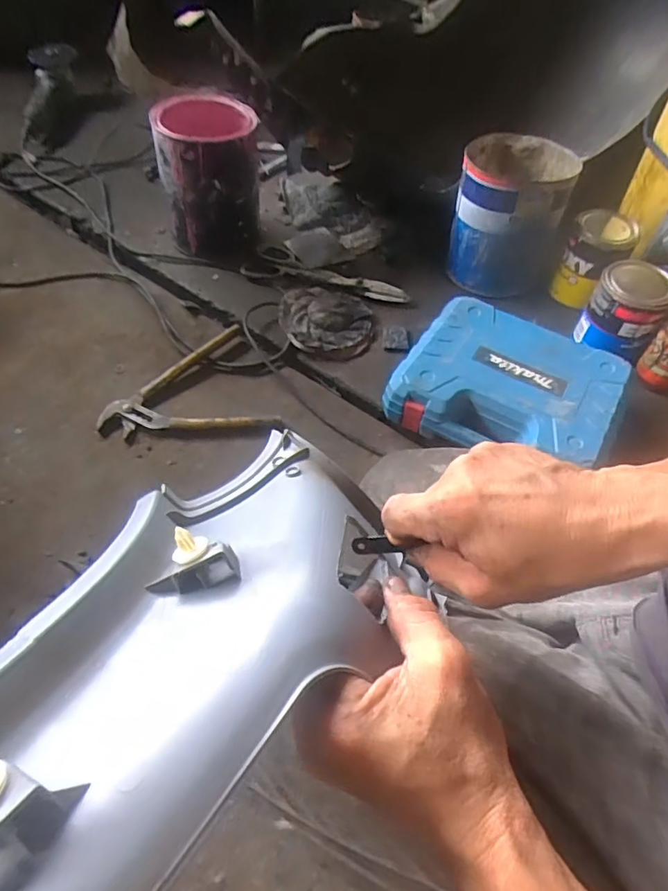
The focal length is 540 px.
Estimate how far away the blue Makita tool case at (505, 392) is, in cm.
76.1
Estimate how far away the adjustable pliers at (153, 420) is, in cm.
77.2
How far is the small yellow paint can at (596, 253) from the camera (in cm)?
91.6
